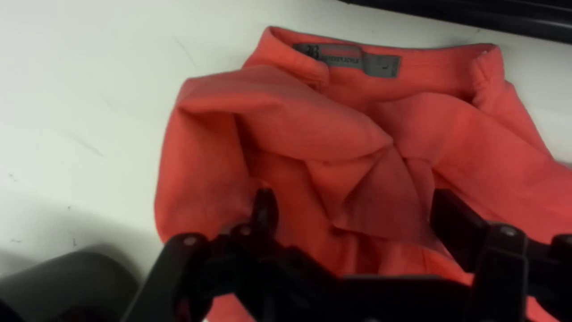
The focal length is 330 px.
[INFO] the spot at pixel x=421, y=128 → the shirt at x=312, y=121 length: 2.7 in
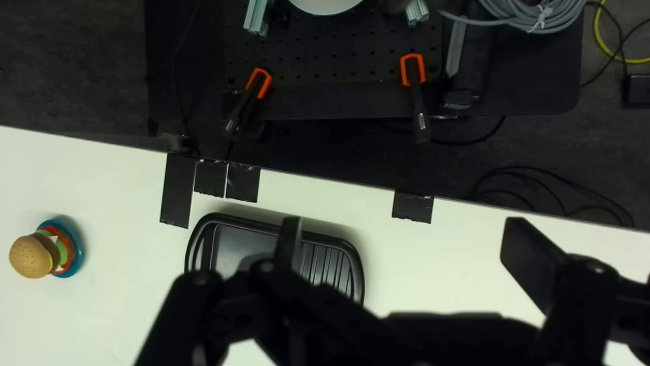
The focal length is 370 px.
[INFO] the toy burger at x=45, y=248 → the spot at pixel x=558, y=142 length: 53.0 in
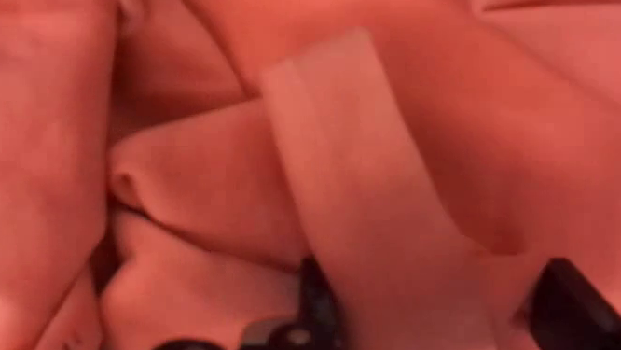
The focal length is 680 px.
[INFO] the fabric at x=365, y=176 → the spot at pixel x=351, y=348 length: 1.4 in
